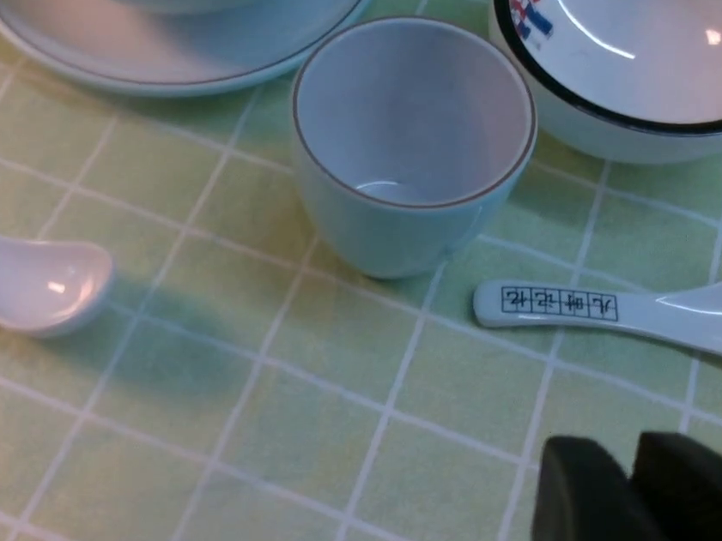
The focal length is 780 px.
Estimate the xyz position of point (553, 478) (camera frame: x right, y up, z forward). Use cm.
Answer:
(2.4, -2.6, 9.9)

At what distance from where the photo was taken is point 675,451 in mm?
102

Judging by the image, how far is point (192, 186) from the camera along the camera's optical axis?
0.31m

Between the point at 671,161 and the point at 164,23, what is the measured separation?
0.21 m

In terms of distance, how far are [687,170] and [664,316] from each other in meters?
0.07

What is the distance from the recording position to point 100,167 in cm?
31.0

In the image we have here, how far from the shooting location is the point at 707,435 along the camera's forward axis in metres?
0.27

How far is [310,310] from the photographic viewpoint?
28.5 centimetres

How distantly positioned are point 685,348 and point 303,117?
158 mm

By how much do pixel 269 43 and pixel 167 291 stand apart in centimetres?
11.5

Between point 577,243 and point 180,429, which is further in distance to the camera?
point 577,243

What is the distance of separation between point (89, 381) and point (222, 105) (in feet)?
0.42

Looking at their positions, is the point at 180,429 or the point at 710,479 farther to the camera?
the point at 180,429

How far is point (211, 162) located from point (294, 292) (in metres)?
0.07

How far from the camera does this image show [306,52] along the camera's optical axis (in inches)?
12.78

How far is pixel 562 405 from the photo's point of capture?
0.891ft

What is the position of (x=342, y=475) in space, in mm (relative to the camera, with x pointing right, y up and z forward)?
(-6, -68, 258)

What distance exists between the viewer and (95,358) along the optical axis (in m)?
0.27

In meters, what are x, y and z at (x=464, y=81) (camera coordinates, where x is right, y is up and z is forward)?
(0.033, 0.061, 0.255)

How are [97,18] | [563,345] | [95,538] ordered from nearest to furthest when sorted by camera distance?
[95,538] < [563,345] < [97,18]

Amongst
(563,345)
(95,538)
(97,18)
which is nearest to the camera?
(95,538)

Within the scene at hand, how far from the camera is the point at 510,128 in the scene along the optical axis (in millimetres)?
241

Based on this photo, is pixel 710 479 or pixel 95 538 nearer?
pixel 710 479
